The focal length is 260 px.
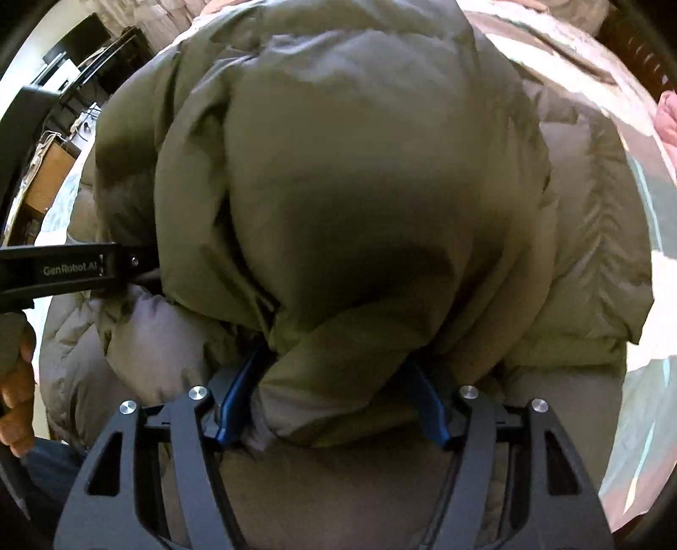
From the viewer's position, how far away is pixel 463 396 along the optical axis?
7.6 centimetres

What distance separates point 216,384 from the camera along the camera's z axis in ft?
0.29

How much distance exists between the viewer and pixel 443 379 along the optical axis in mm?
88

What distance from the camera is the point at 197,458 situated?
0.165 ft

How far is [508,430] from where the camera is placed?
6.2cm

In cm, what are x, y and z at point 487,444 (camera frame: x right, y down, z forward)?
(4.4, 4.8, 5.4)

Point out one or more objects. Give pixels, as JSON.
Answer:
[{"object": "jacket", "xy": [360, 191]}]

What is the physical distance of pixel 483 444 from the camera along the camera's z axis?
0.178ft

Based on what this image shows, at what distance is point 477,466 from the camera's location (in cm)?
4.7

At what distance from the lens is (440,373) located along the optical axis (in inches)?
3.59
